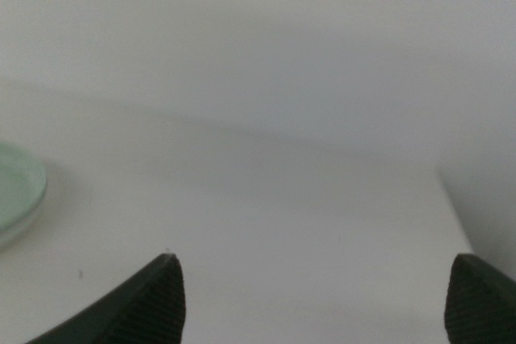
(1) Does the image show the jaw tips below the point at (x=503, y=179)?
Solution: Yes
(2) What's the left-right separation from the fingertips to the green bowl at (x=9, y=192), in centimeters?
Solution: Left: 27.0 cm
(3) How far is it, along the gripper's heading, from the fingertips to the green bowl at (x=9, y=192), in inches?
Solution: 10.5 in
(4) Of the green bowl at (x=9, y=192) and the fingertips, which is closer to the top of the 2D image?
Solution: The green bowl at (x=9, y=192)
